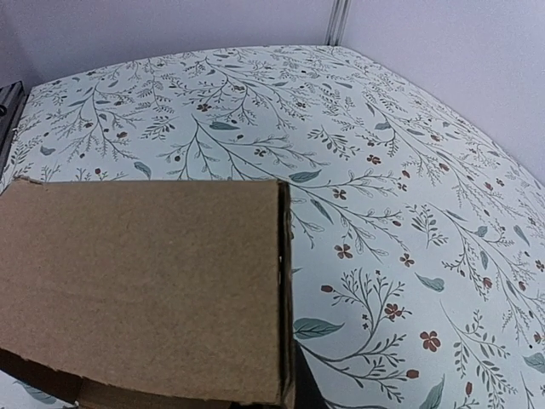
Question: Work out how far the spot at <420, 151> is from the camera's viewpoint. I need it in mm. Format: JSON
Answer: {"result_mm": 335}

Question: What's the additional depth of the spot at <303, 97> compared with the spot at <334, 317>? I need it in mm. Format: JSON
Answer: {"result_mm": 216}

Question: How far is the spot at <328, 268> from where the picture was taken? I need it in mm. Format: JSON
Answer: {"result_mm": 200}

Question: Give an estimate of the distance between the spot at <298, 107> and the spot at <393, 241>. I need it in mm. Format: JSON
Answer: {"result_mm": 218}

